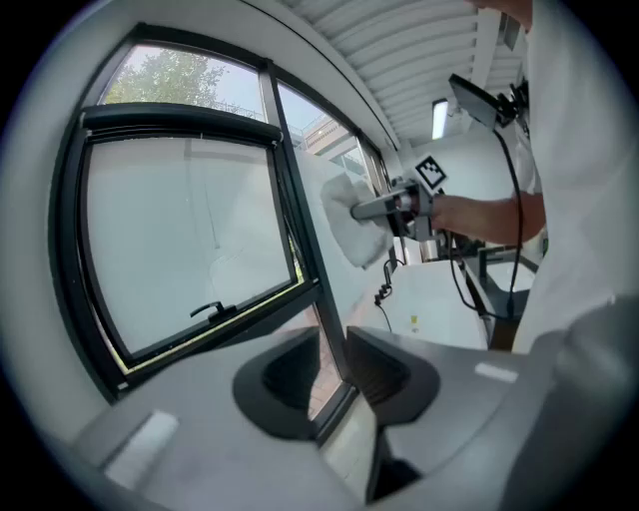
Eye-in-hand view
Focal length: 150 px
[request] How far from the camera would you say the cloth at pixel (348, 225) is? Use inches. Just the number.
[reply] 9.7
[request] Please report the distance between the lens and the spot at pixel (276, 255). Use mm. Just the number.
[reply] 678
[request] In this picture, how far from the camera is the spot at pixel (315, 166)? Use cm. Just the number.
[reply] 93.2
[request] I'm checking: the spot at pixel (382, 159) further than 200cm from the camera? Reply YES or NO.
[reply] YES
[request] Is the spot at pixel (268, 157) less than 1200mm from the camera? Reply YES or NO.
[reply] YES
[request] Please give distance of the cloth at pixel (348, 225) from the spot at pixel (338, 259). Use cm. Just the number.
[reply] 74.1
